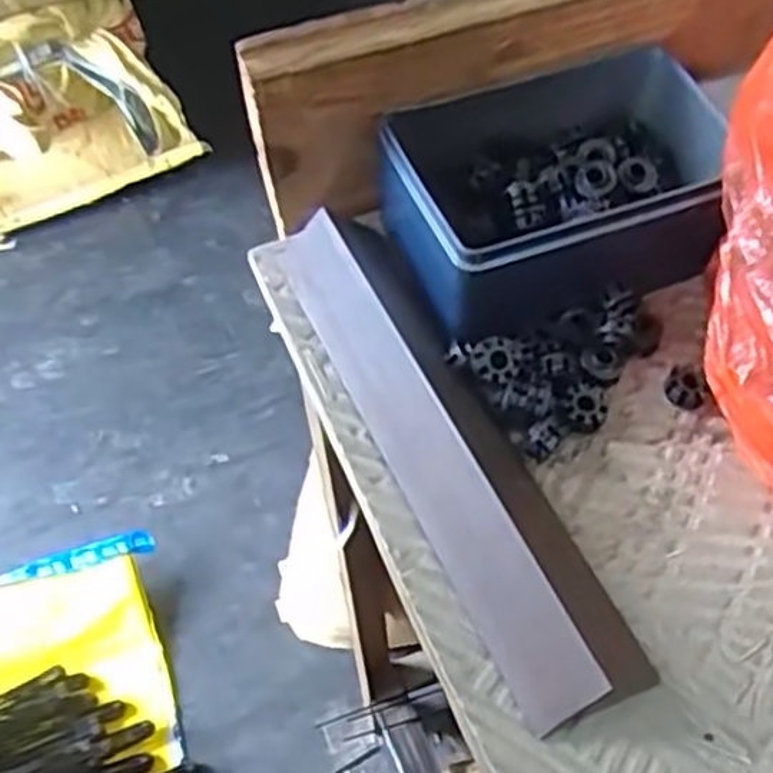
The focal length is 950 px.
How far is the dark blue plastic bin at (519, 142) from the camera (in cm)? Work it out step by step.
Edges: (383, 225), (726, 133)
Real size ~ 15.9 cm
Size in the image = sqrt((726 - 383)**2 + (225 - 133)**2) = 355 px
Depth = focal length * real size / size in the image = 950 * 15.9 / 355 = 42.5 cm
